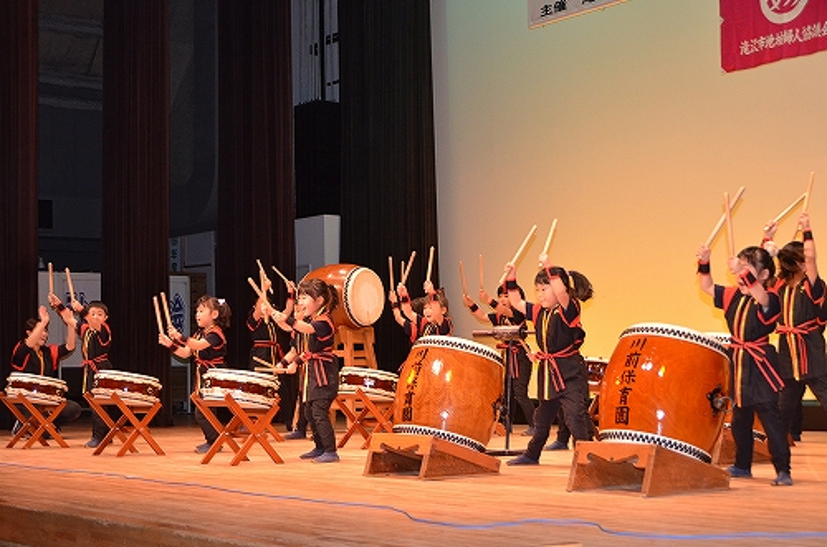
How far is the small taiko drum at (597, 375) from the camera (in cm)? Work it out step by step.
Edge pixels: (600, 357), (589, 392)
Physical size ≈ 20.5 cm
Size in the image = √((600 − 589)² + (392 − 357)²) = 37 px
Focal length ≈ 1170 px
Depth = focal length × physical size / size in the image = 1170 × 20.5 / 37 = 648.2 cm
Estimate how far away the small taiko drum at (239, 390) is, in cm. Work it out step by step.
Edge pixels: (200, 383), (278, 392)
Physical size ≈ 37.8 cm
Size in the image = √((278 − 200)² + (392 − 383)²) = 79 px
Depth = focal length × physical size / size in the image = 1170 × 37.8 / 79 = 559.8 cm
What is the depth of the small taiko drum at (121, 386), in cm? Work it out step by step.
Edge pixels: (93, 382), (159, 393)
Physical size ≈ 36.8 cm
Size in the image = √((159 − 93)² + (393 − 382)²) = 67 px
Depth = focal length × physical size / size in the image = 1170 × 36.8 / 67 = 642.6 cm
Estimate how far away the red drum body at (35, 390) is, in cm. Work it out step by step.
Edge pixels: (6, 380), (67, 390)
Physical size ≈ 36.4 cm
Size in the image = √((67 − 6)² + (390 − 380)²) = 62 px
Depth = focal length × physical size / size in the image = 1170 × 36.4 / 62 = 686.9 cm
